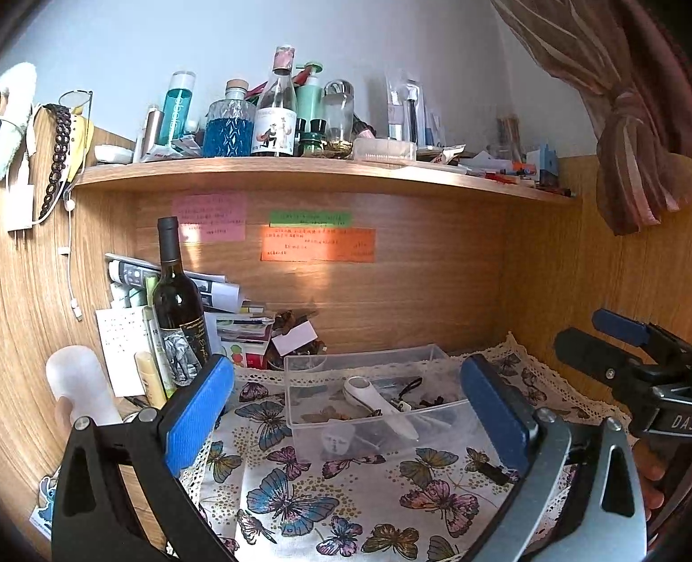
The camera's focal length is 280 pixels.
> Depth reading at point column 265, row 118?
(A) 258mm
(B) 459mm
(C) 815mm
(D) 1447mm
A
> depth of point column 271, row 436
(A) 79mm
(B) 312mm
(C) 157mm
B
> what depth is point column 535, row 111 at
(A) 215mm
(B) 108mm
(C) 427mm
C
> Does point column 208, row 376 fall at a range of less than 150mm from the camera?
(A) No
(B) Yes
B
